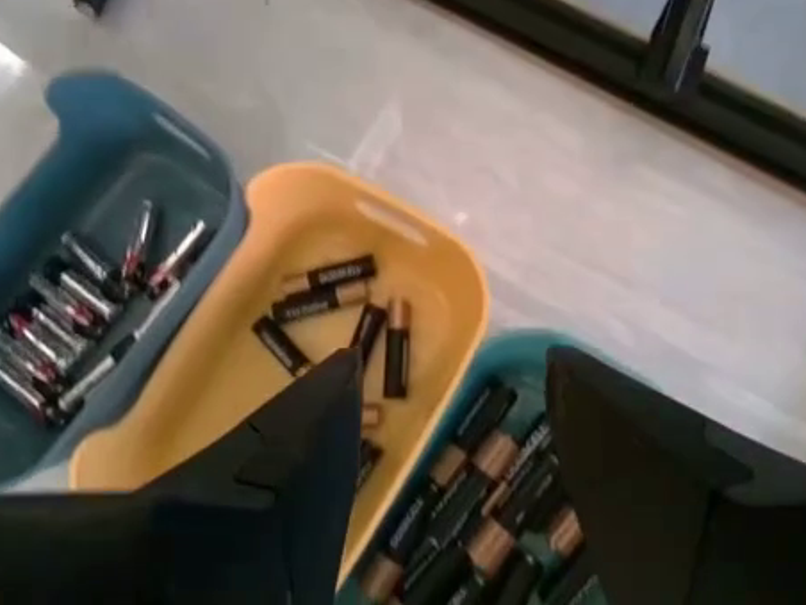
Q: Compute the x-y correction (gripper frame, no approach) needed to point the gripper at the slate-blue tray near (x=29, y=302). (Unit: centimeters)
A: 18.6 centimeters to the left / 4.9 centimeters down
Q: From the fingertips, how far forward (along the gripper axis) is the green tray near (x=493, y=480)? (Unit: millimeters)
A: 91 millimeters
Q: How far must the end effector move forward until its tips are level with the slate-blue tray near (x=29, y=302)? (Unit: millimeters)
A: 153 millimeters
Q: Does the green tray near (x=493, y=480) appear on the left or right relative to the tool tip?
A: right
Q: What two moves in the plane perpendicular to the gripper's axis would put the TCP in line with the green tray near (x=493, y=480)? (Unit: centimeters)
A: 2.6 centimeters to the right / 10.0 centimeters down
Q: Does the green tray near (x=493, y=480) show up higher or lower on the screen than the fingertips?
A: lower
